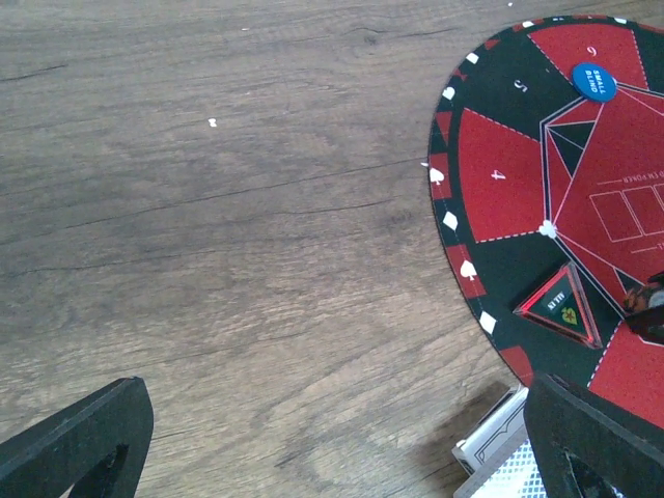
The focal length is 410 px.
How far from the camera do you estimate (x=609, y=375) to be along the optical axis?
0.302 metres

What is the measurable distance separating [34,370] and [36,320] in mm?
31

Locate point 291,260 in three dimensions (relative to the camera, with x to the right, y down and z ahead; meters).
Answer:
(-0.033, 0.006, 0.295)

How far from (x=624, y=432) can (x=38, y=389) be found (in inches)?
11.36

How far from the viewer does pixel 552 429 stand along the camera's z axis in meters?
0.085

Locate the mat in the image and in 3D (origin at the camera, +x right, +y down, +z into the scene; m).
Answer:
[503, 182], at (0.145, -0.061, 0.351)

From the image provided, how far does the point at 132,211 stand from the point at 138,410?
0.233 meters

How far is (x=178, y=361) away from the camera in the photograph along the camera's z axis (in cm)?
25.8

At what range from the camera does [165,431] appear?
0.797 ft

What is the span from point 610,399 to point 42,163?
0.449m

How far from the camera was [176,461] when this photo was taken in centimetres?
23.8

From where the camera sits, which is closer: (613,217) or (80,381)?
(80,381)

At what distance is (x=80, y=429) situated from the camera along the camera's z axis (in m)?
0.068

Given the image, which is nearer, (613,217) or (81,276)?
(81,276)

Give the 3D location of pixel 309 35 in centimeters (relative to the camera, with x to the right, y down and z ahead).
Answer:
(-2.5, -20.3, 37.7)

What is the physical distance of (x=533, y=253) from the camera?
12.99 inches

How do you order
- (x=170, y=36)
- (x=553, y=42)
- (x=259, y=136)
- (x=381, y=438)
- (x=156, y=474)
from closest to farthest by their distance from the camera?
1. (x=156, y=474)
2. (x=381, y=438)
3. (x=259, y=136)
4. (x=170, y=36)
5. (x=553, y=42)

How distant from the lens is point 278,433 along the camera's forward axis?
0.253m
